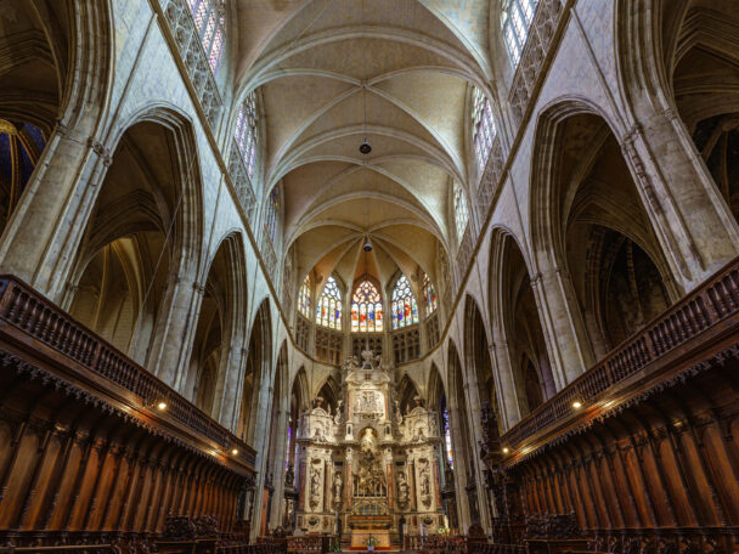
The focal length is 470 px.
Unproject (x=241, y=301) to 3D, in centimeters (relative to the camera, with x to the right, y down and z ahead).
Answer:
(-464, 90, 1702)

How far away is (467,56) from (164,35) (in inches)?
408

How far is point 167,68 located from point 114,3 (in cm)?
229

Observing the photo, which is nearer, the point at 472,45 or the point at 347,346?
the point at 472,45

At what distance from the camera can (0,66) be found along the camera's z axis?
10728mm

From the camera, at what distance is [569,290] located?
40.5 ft

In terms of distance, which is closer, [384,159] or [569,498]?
[569,498]

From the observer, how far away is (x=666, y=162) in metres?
7.67

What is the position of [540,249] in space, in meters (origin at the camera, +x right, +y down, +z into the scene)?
(4.69, -0.75, 13.08)

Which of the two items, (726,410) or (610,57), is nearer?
(726,410)

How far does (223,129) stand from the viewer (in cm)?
1500

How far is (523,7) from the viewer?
14.3 meters

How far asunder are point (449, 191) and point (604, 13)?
15.6m

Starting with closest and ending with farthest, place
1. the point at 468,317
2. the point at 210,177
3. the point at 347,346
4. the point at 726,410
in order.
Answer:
the point at 726,410, the point at 210,177, the point at 468,317, the point at 347,346

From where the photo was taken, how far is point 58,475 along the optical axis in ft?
22.5

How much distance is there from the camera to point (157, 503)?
9667mm

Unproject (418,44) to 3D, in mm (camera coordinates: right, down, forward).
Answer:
(1814, -8606, 17531)

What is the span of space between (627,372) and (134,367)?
27.7ft

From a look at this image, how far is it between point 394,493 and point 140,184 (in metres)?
18.4

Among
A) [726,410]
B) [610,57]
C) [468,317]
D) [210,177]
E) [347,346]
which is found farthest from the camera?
[347,346]

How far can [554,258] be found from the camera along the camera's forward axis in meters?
12.8

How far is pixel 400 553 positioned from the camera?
18443 mm

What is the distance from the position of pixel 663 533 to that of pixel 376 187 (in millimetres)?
21248
